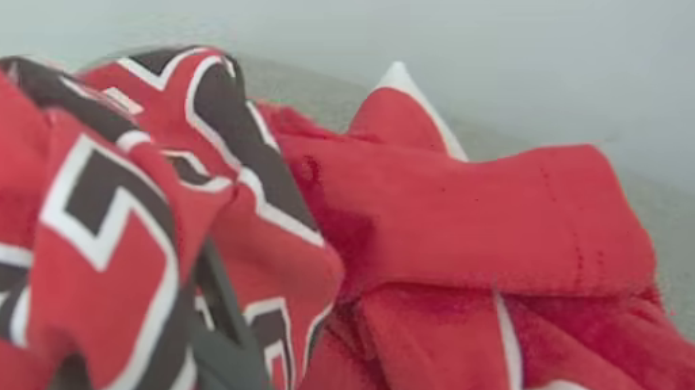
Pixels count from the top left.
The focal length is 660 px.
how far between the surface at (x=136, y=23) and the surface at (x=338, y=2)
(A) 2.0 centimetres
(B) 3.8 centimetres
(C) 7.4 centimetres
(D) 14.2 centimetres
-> (D) 14.2 centimetres
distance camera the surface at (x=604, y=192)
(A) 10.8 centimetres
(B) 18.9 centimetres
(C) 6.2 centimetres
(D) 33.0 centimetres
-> (B) 18.9 centimetres
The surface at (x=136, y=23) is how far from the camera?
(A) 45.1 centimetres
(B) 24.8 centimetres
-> (A) 45.1 centimetres
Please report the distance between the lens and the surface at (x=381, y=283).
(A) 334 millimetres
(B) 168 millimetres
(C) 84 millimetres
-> (B) 168 millimetres
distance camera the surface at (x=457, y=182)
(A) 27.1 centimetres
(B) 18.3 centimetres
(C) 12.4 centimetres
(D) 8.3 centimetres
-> (B) 18.3 centimetres
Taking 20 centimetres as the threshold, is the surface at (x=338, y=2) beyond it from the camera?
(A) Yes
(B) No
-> (A) Yes
